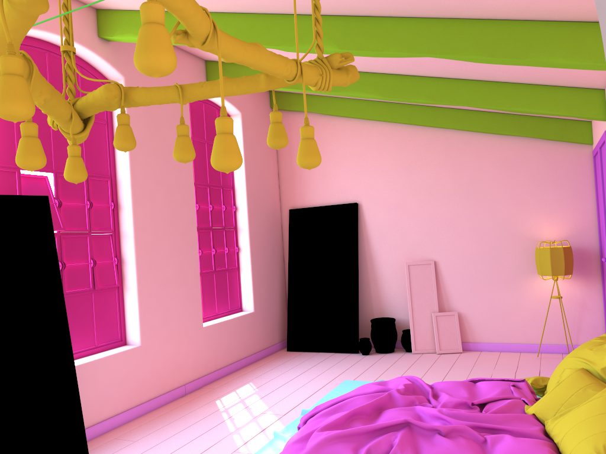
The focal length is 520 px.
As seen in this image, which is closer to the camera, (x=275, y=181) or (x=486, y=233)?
(x=486, y=233)

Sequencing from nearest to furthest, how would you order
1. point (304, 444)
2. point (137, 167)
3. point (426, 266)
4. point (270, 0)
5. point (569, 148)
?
1. point (304, 444)
2. point (270, 0)
3. point (137, 167)
4. point (569, 148)
5. point (426, 266)

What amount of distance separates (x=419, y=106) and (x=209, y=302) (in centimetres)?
399

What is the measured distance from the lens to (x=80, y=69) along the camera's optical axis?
5.27m

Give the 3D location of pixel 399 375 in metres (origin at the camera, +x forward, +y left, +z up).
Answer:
(6.28, -1.15, -1.71)

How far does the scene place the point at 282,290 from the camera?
841 cm

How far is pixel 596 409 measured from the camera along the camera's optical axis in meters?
3.09

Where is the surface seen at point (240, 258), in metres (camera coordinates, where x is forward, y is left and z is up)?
(7.66, 0.91, -0.37)

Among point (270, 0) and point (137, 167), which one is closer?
point (270, 0)

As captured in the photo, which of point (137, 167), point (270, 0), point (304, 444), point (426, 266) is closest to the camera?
point (304, 444)

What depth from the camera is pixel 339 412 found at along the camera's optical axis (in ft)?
13.5

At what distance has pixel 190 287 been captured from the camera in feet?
20.7

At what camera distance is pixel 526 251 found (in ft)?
22.9

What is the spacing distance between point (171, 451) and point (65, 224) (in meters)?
2.31

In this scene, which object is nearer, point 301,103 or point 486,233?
point 486,233

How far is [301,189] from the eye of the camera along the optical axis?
8377 millimetres

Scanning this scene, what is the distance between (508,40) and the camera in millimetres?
3608

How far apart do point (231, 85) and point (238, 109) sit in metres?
5.31

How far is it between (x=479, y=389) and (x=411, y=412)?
870 millimetres

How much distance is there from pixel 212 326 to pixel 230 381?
72 centimetres

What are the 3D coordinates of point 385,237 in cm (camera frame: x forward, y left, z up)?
(781, -123, -7)

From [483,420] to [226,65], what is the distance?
17.0ft

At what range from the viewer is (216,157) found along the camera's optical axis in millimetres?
1630
